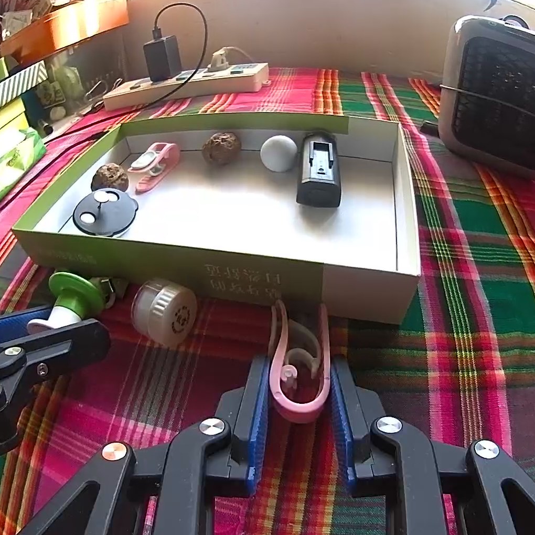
With respect to the pink clip @ 162,157, the egg @ 278,152 is positioned to the right in the frame.
The egg @ 278,152, when compared with the small heater @ 509,91 in the photo, sits on the left.
